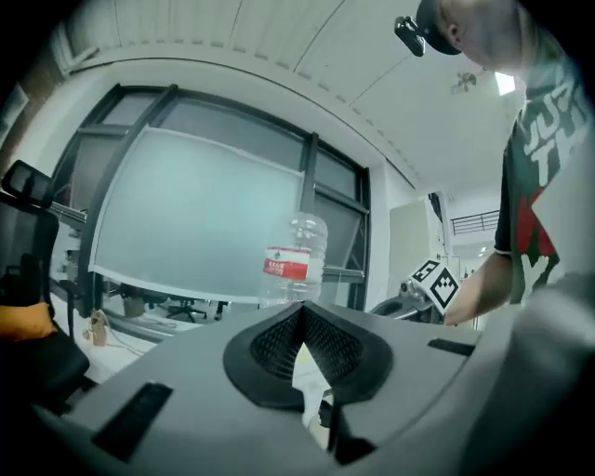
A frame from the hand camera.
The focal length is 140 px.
Looking at this photo, is pixel <346, 214> or pixel <316, 195> farther from where the picture was taken? Comparing how far pixel <346, 214> and pixel <316, 195> are from the camera, the farther is pixel <346, 214>.
What depth does the camera see pixel <265, 277> at? The range from the camera to pixel <265, 277> is 0.50 m.
Q: distance between pixel <197, 246> and pixel <326, 130>? The direct distance between pixel <197, 246> and pixel <326, 130> works out to 1.70 m.
